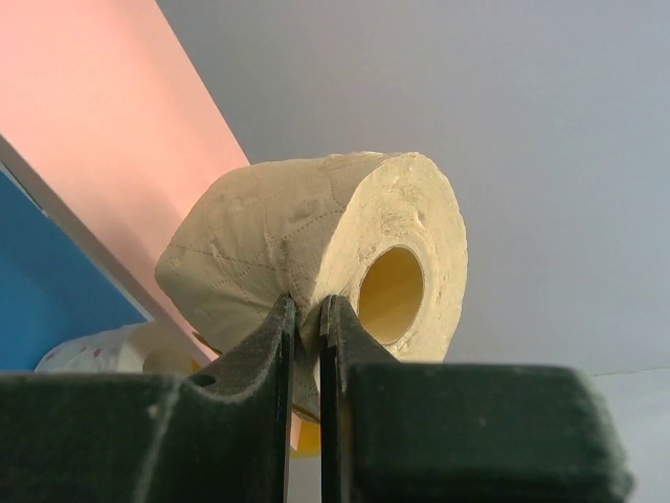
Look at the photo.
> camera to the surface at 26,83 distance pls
20.5 cm.
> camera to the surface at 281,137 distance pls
54.2 cm.
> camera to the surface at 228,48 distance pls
48.4 cm.
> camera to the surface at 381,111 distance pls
51.5 cm.
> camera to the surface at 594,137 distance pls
50.9 cm.
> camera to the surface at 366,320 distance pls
17.5 cm.
